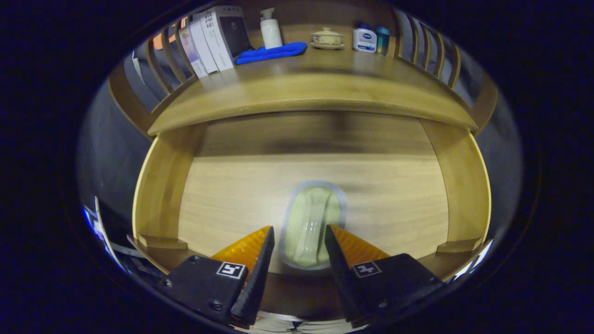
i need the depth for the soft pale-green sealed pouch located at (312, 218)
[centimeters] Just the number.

16.9

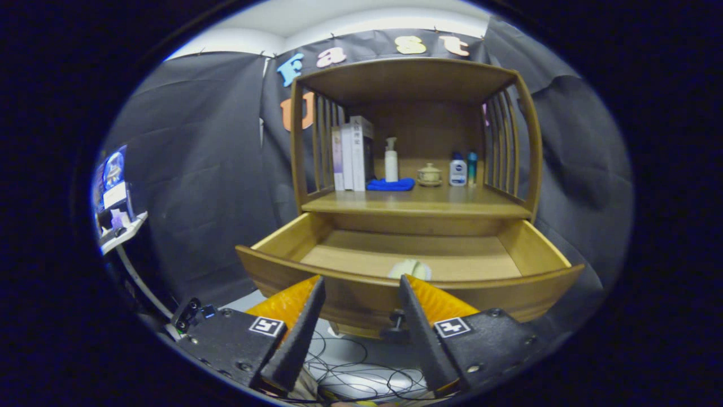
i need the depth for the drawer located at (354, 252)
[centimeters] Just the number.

41.2

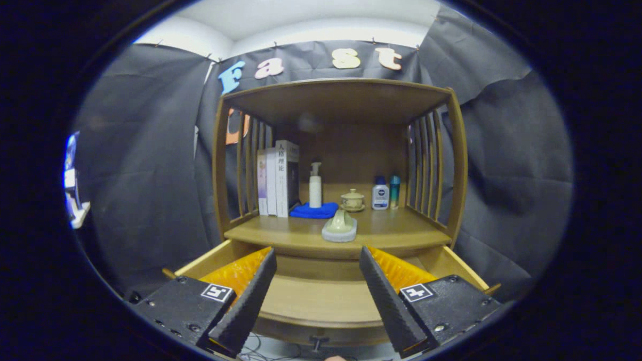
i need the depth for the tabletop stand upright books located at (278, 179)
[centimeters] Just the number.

51.0

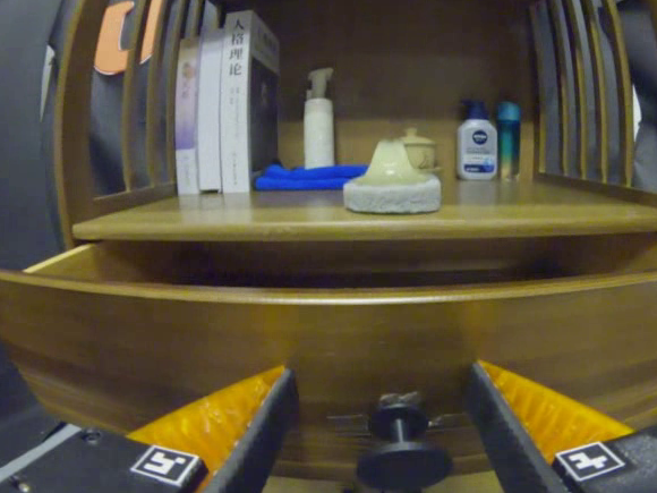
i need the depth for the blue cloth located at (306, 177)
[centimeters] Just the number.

42.8

